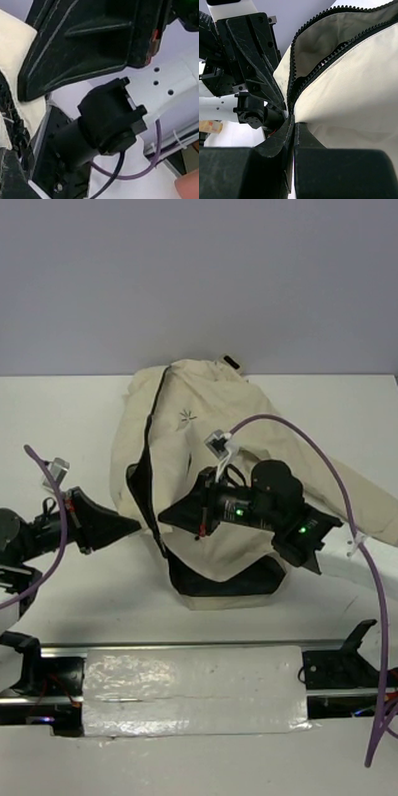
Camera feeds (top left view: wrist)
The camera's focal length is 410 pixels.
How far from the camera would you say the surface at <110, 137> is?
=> 55.6 centimetres
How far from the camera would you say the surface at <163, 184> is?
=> 93.1 centimetres
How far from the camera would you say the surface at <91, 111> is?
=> 57.1 centimetres
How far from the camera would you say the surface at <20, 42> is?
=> 17.0 centimetres
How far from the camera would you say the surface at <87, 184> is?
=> 64.4 centimetres
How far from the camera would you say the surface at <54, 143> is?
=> 61.2 centimetres
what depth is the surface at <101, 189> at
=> 68.5 centimetres
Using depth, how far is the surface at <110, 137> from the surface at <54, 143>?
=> 10.0 centimetres
